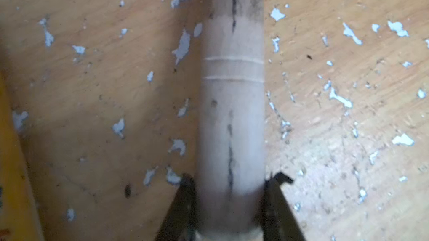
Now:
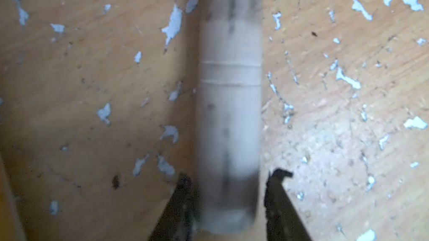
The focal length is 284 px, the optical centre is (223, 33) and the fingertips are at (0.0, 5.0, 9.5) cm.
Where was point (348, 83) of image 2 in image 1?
[340, 102]
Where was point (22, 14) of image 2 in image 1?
[48, 37]
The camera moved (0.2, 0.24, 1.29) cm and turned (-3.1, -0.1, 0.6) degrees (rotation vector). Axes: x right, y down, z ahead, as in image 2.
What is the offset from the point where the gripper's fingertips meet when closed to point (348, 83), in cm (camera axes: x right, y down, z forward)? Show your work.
Same point in image 1: (340, 102)
Lens distortion: small
Without the rotation = (340, 102) rotated by (3.1, 0.1, -0.6) degrees = (340, 85)
Parallax in x = 340 - 348 = -8 px, too small to triangulate
Depth ~ 12.0 cm
Right of the camera = (x - centre x) * depth / focal length = (348 - 223) * 12.0 / 284 = 5.3 cm
Down from the camera = (y - centre y) * depth / focal length = (83 - 33) * 12.0 / 284 = 2.1 cm
From the fingertips = (right, down, depth) - fingertips = (5.3, 2.1, 12.0) - (0.0, 5.0, 9.5) = (5.3, -2.9, 2.5) cm
Between the fingers? no
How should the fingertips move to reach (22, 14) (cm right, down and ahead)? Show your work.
Same point in image 1: (48, 37)
Lens distortion: small
Without the rotation = (48, 37) rotated by (3.1, 0.1, -0.6) degrees = (49, 23)
Parallax in x = 49 - 22 = 27 px
Pixels from centre = 49 - 223 = -174 px
Depth = (focal length * move right - pixels from centre * move ahead) / parallax = (284 * 0.2 - (-174) * 1.29) / 27 = (56.8 - (-224.46)) / 27 = 281.26 / 27 = 10.4 cm
Right of the camera = (x - centre x) * depth / focal length = (22 - 223) * 10.4 / 284 = -7.4 cm
Down from the camera = (y - centre y) * depth / focal length = (14 - 33) * 10.4 / 284 = -0.7 cm
From the fingertips = (right, down, depth) - fingertips = (-7.4, -0.7, 10.4) - (0.0, 5.0, 9.5) = (-7.4, -5.7, 0.9) cm
Between the fingers? no
